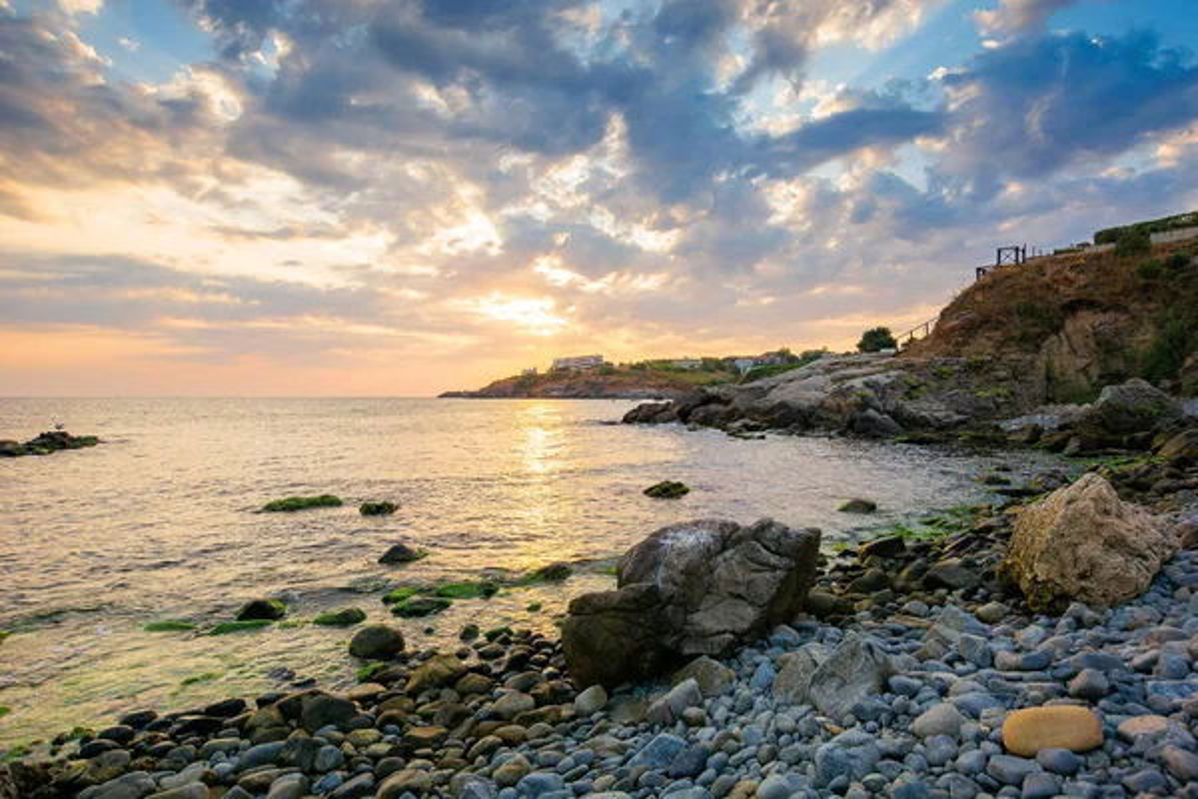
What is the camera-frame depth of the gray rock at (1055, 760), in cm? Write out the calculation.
Edges: (1036, 756), (1081, 765)
Actual span across the line of sight ≈ 30.4 cm
Span in the image = √((1081 - 1036)² + (765 - 756)²) = 46 px
Focal length ≈ 660 px
Depth = focal length × actual span / span in the image = 660 × 30.4 / 46 = 436.2 cm
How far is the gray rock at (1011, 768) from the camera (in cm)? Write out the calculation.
Edges: (989, 761), (1042, 772)
Actual span across the line of sight ≈ 36.2 cm
Span in the image = √((1042 - 989)² + (772 - 761)²) = 54 px
Depth = focal length × actual span / span in the image = 660 × 36.2 / 54 = 442.4 cm
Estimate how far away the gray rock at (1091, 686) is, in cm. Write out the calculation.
Edges: (1068, 684), (1110, 684)
Actual span across the line of sight ≈ 32.9 cm
Span in the image = 1110 - 1068 = 42 px
Depth = focal length × actual span / span in the image = 660 × 32.9 / 42 = 517.0 cm
